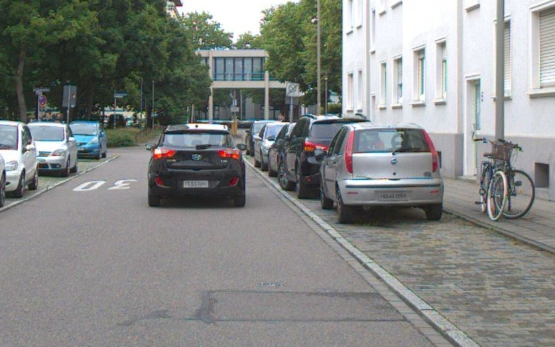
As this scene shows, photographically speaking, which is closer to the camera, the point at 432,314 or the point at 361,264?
the point at 432,314

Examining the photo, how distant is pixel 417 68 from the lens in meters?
30.8

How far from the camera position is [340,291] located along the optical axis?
1012cm

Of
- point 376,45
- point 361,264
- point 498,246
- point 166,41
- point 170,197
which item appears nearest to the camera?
point 361,264

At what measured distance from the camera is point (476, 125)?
2527 cm

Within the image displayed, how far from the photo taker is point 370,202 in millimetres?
16262

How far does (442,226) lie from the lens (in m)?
16.0

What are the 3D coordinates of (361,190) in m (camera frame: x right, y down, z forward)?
(1.26, 0.24, 16.30)

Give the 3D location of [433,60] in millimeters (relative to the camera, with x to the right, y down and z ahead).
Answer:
(4066, -2816, 28118)

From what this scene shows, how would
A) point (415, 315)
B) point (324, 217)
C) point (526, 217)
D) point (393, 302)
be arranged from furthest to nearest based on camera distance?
1. point (324, 217)
2. point (526, 217)
3. point (393, 302)
4. point (415, 315)

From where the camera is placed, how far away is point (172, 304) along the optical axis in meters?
9.27

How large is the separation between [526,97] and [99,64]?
4718 centimetres

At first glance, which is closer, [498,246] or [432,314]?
[432,314]

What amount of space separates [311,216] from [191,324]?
9.67 metres

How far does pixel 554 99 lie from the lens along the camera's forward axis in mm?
18841

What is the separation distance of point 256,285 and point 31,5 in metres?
54.0

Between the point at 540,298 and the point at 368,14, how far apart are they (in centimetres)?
3169

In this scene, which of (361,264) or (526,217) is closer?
(361,264)

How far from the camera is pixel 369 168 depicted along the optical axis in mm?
16311

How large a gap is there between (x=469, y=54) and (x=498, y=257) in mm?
13275

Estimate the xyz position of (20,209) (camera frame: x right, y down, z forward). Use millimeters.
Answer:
(-4963, 658, 20471)

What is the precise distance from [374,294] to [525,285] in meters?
1.50

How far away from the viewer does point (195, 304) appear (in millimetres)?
9186
